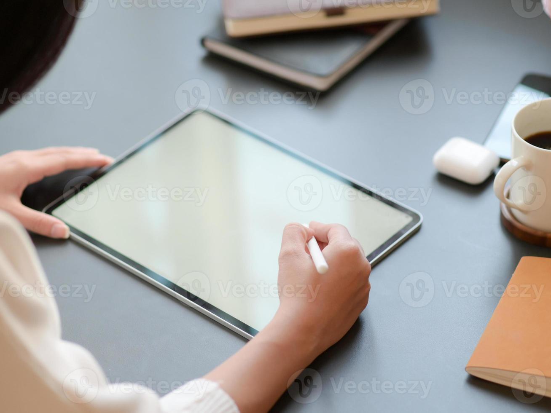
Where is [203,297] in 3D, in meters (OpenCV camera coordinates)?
(-0.09, 0.12, 0.91)

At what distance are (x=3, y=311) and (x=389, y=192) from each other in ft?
1.94

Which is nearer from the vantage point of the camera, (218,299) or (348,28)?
(218,299)

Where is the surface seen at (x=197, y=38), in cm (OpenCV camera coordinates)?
(-16, -34, 140)

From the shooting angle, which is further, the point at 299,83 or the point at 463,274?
the point at 299,83

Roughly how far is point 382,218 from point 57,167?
20.2 inches

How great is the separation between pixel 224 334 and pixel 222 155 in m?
0.34

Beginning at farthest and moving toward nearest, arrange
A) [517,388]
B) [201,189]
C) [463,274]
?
[201,189] > [463,274] > [517,388]

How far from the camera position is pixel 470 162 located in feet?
3.31

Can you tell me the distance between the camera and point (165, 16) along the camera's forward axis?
4.83ft

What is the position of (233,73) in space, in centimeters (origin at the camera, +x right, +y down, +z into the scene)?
(-8, -25, 130)

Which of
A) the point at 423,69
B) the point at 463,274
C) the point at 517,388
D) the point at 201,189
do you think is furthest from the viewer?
the point at 423,69

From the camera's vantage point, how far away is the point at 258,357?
80 cm

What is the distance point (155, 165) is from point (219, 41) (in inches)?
13.0

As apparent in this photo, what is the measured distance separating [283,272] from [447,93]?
51cm

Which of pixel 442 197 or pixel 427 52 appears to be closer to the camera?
pixel 442 197

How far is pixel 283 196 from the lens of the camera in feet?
3.38

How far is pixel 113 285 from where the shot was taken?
95 cm

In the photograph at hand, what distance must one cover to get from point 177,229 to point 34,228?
0.21m

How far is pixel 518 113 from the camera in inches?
35.7

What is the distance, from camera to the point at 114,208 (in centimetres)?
105

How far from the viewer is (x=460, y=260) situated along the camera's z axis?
920 millimetres

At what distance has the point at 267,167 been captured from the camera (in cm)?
108
